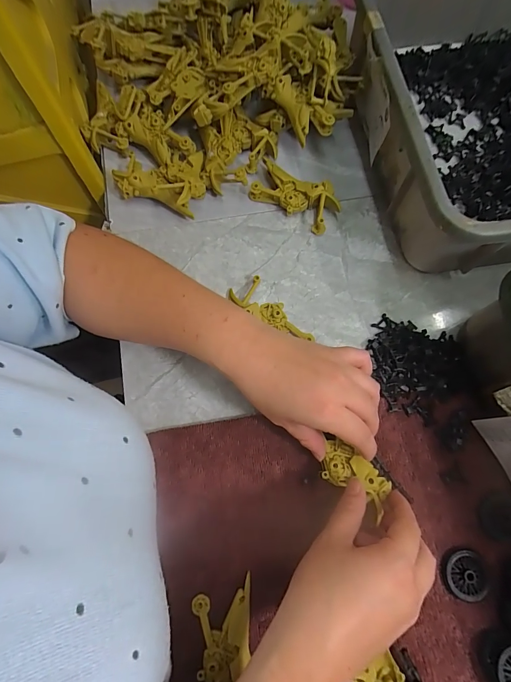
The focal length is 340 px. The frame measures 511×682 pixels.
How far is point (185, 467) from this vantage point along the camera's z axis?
30.0 cm

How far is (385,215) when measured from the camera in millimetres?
378

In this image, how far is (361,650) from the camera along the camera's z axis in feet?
0.63

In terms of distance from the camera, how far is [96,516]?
0.20m

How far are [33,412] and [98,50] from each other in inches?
16.85

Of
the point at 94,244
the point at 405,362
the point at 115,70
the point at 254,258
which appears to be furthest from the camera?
the point at 115,70

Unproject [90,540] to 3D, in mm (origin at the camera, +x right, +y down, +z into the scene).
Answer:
(-95, 115, 197)

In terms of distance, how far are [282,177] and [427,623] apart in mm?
436

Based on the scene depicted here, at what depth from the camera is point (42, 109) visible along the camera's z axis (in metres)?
0.30

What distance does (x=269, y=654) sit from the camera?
0.623 feet

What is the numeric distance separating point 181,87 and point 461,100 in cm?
35.4

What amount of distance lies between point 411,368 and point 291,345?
144 millimetres

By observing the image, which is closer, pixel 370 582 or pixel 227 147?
pixel 370 582

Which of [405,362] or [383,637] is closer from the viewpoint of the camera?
[383,637]

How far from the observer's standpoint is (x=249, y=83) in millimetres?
363

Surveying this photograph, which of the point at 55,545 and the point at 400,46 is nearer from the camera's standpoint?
the point at 55,545

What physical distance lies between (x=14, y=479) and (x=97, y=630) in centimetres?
9.0

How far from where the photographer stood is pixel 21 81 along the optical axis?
0.922ft

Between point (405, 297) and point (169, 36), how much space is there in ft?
1.47

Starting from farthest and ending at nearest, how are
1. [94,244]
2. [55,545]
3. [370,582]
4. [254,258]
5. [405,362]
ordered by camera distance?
1. [254,258]
2. [405,362]
3. [94,244]
4. [370,582]
5. [55,545]

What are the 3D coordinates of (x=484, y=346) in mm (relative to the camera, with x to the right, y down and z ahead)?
(210, 5, 312)

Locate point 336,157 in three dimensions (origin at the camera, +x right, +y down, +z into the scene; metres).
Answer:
(0.101, -0.229, 0.427)

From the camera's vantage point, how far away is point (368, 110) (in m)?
0.40
